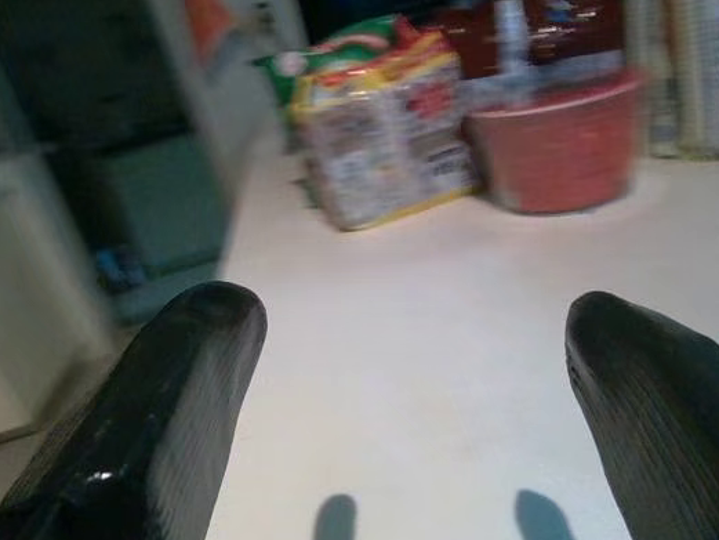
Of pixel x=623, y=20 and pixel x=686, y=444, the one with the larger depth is pixel x=623, y=20.
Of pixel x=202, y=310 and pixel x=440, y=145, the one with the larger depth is pixel x=440, y=145.
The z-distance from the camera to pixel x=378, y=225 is 19.5 inches.
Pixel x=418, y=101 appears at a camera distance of 18.2 inches.
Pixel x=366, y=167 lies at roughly 18.7 inches from the camera.
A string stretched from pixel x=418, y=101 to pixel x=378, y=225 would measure 4.3 inches.
